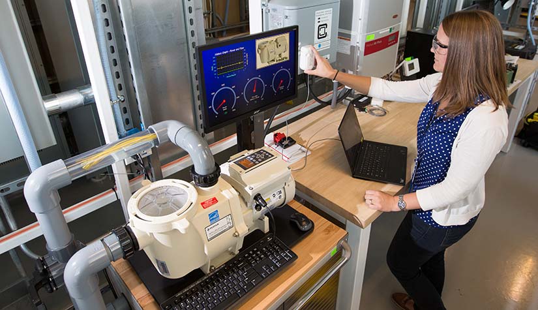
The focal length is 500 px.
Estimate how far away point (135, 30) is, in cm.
167.5
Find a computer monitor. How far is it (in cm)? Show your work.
Position in the image: (247, 76)
Edges: (201, 107), (298, 36)
Size in the image = √((298 − 201)² + (107 − 36)²) = 120 px
Physical size ≈ 43.0 cm
Distance = focal length × physical size ÷ size in the image = 500 × 43.0 ÷ 120 = 179.2 cm
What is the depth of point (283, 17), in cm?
212.4
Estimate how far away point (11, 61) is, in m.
1.46
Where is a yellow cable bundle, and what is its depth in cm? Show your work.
Position in the image: (114, 149)
Edges: (78, 163), (155, 134)
Size in the image = √((155 − 78)² + (163 − 134)²) = 82 px
Physical size ≈ 23.7 cm
Distance = focal length × physical size ÷ size in the image = 500 × 23.7 ÷ 82 = 144.5 cm
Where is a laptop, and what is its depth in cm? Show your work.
Position in the image: (371, 153)
Edges: (340, 124), (404, 184)
Size in the image = √((404 − 340)² + (184 − 124)²) = 88 px
Physical size ≈ 37.9 cm
Distance = focal length × physical size ÷ size in the image = 500 × 37.9 ÷ 88 = 215.3 cm
